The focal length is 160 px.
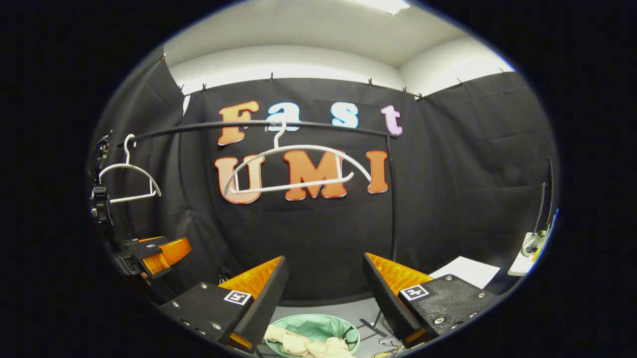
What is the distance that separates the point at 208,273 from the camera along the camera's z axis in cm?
75.4

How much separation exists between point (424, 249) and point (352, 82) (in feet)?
5.84

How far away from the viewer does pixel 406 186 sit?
1111 mm

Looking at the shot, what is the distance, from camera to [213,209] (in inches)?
32.99

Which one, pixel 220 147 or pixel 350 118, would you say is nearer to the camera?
pixel 220 147

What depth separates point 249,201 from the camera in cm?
88.6

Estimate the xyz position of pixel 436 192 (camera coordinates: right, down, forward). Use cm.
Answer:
(104.8, 9.5, 114.0)

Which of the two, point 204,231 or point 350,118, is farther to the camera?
point 350,118

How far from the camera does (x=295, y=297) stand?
36.93 inches

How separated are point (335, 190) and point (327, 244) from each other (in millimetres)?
401

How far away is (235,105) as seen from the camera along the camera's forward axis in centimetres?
86.4

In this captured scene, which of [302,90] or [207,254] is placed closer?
[207,254]

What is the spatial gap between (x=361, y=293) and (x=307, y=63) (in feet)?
9.39

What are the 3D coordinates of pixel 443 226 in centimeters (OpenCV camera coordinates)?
(108.5, 43.3, 102.5)

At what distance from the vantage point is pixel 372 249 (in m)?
1.00

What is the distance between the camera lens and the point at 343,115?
101.8 centimetres

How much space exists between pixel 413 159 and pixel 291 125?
113.0 cm

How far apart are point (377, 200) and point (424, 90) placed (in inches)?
81.26

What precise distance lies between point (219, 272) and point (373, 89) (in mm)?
2072

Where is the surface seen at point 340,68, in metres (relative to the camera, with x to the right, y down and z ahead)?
(0.287, -1.760, 1.606)

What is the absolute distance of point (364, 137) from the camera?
104.6cm
